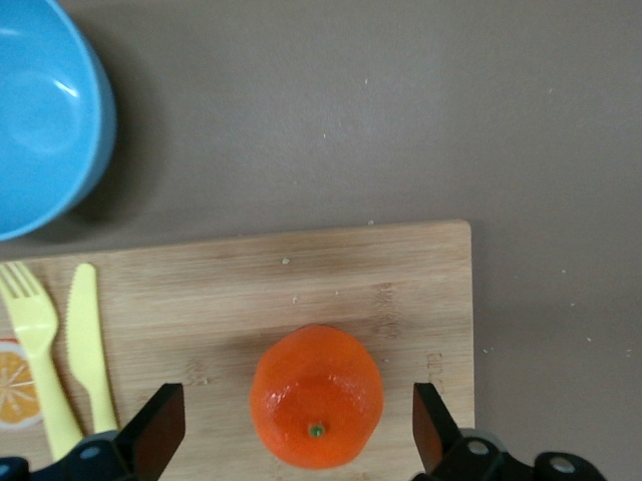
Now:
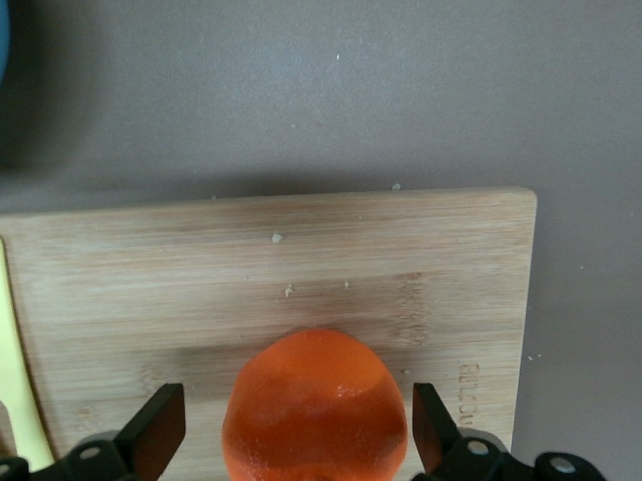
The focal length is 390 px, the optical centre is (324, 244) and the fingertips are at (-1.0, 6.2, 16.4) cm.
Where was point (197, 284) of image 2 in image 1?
[229, 296]
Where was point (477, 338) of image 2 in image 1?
[438, 332]
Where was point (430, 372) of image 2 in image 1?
[404, 360]
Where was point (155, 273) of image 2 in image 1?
[200, 289]
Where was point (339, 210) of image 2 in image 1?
[329, 240]
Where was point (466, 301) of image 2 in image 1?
[426, 303]
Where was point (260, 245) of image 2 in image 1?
[274, 266]
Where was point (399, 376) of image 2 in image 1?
[381, 364]
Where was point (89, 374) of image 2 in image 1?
[149, 367]
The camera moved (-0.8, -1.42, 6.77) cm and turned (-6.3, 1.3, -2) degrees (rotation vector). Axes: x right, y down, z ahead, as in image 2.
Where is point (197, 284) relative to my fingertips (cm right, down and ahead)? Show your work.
Same point in image 1: (229, 296)
Lens distortion: small
Without the rotation = (229, 296) rotated by (6.3, -1.3, 2) degrees = (219, 250)
Parallax in y = 250 - 284 = -34 px
Pixels from centre = 250 - 244 = 6 px
Depth = (focal length * move down - pixels from centre * move ahead) / parallax = (390 * (-1.42) - 6 * 6.77) / (-34) = (-553.8 - 40.62) / (-34) = -594.42 / (-34) = 17.5 cm
Right of the camera = (x - centre x) * depth / focal length = (197 - 324) * 17.5 / 390 = -5.7 cm
Down from the camera = (y - centre y) * depth / focal length = (284 - 244) * 17.5 / 390 = 1.8 cm
Offset = (right, down, depth) - fingertips = (-5.7, 1.8, 17.5) - (-1.0, 6.2, 16.4) = (-4.7, -4.4, 1.1) cm
Between the fingers? no
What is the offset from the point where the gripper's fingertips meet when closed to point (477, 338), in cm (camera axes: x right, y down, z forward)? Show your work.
Same point in image 1: (438, 332)
Lens distortion: small
Without the rotation = (438, 332) rotated by (6.3, -1.3, 2) degrees = (424, 291)
Parallax in x = 424 - 477 = -53 px
Pixels from centre = 424 - 324 = 100 px
Depth = (focal length * move right - pixels from centre * move ahead) / parallax = (390 * (-0.8) - 100 * 6.77) / (-53) = (-312 - 677) / (-53) = -989 / (-53) = 18.7 cm
Right of the camera = (x - centre x) * depth / focal length = (477 - 324) * 18.7 / 390 = 7.3 cm
Down from the camera = (y - centre y) * depth / focal length = (338 - 244) * 18.7 / 390 = 4.5 cm
Offset = (right, down, depth) - fingertips = (7.3, 4.5, 18.7) - (-1.0, 6.2, 16.4) = (8.3, -1.7, 2.3) cm
Between the fingers? no
